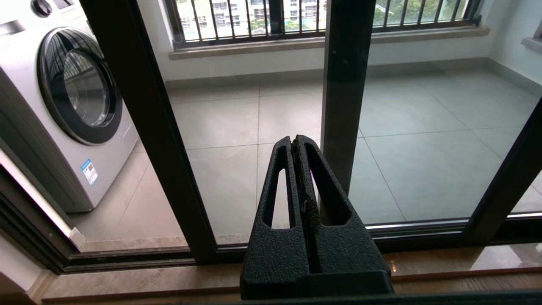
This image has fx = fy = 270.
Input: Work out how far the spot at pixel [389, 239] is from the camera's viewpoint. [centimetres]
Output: Around 101.1 cm
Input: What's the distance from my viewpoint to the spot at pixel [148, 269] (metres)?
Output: Around 1.011 m
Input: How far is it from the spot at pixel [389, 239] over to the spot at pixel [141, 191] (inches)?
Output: Around 46.3 in
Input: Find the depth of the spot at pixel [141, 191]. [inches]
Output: Around 54.5 in
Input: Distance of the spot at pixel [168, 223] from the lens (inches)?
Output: Around 48.3 in
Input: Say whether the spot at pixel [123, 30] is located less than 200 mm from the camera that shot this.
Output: No
